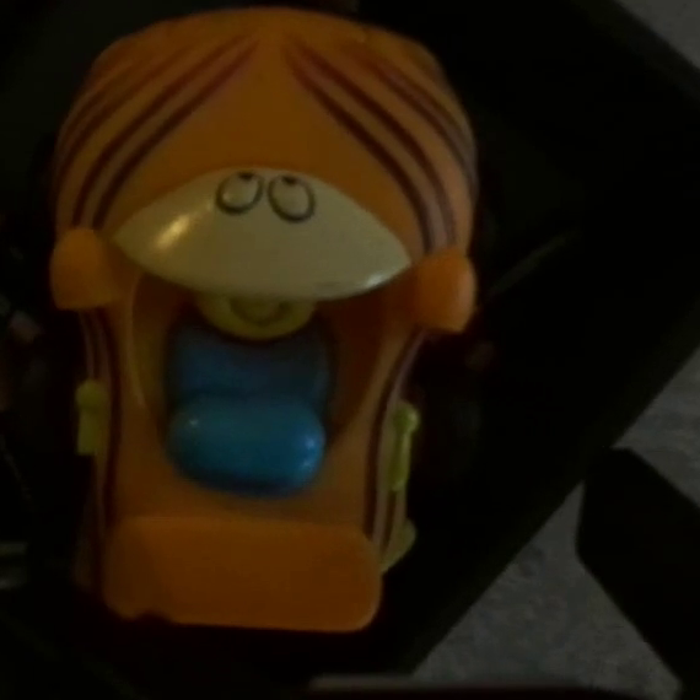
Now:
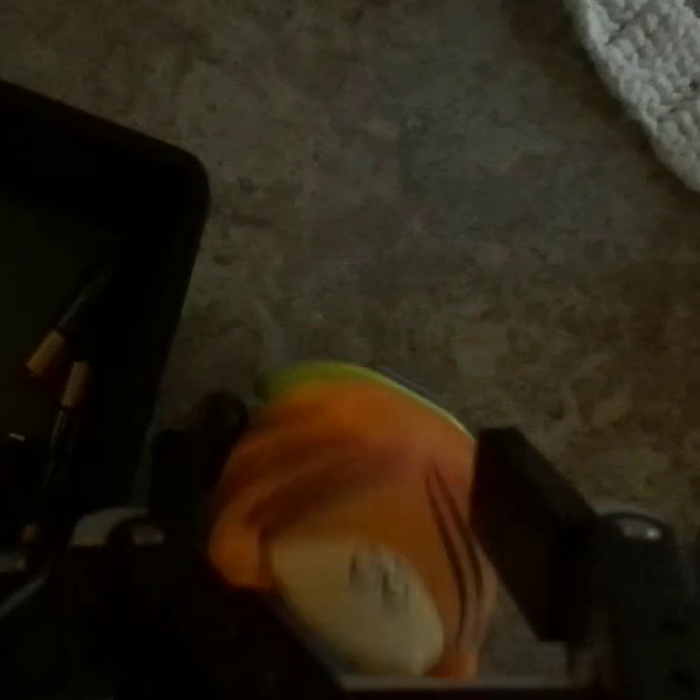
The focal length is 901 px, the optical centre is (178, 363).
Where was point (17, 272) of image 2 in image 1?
[546, 160]
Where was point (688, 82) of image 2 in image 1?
out of view
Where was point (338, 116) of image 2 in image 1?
out of view
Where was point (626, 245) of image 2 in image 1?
out of view
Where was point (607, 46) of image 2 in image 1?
out of view
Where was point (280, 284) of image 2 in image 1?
out of view
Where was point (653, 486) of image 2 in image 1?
out of view
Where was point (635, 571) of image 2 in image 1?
on the gripper
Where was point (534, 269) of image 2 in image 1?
out of view
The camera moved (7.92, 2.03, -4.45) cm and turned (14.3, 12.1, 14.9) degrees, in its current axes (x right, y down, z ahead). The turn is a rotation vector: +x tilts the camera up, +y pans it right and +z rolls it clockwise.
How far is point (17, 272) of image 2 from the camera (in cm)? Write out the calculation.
Same point in image 1: (546, 160)
Lens distortion: small
With the camera's turn undone = (546, 160) rotated by (-14.3, -12.1, -14.9) degrees = (302, 335)
Disparity in x = 302 - 17 = 285 px
Pixels from centre = 302 - 178 = 124 px
Depth = (focal length * move right - pixels from centre * move ahead) / disparity = (901 * 7.92 - 124 * (-4.45)) / 285 = (7135.92 - (-551.8)) / 285 = 7687.72 / 285 = 27.0 cm
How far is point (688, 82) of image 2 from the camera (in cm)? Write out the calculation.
Same point in image 1: out of view, so can't triangulate
Depth by eye ~ 31.3 cm
